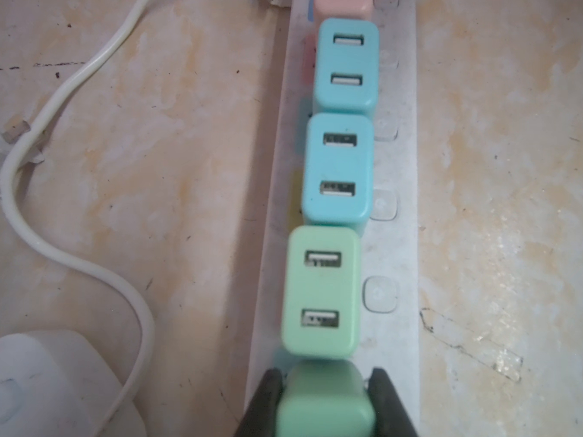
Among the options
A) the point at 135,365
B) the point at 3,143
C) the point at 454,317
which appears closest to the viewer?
the point at 454,317

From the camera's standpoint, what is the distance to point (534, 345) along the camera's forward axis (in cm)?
14.0

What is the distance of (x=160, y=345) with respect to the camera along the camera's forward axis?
0.18m

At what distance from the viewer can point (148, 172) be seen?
20.9 cm

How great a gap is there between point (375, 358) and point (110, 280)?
16.2cm

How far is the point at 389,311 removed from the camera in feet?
0.43

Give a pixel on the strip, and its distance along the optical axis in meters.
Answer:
(402, 243), 0.138 meters

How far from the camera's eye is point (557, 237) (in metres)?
0.15

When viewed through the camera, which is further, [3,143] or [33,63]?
[33,63]

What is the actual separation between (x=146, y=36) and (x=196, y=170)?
4.67 inches

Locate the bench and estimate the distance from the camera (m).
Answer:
(577,190), 0.154 m

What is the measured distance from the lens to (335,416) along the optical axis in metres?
0.07

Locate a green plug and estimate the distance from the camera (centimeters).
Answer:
(324,432), 6.9 centimeters

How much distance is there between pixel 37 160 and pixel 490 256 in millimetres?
301

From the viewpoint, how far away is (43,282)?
0.20 metres

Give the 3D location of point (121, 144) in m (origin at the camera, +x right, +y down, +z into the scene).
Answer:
(-0.116, -0.048, 0.219)

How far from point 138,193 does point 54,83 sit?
0.12 m

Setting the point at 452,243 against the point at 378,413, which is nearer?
the point at 378,413

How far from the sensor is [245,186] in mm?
194

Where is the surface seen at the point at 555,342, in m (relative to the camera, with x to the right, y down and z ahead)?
(0.140, 0.062, 0.138)
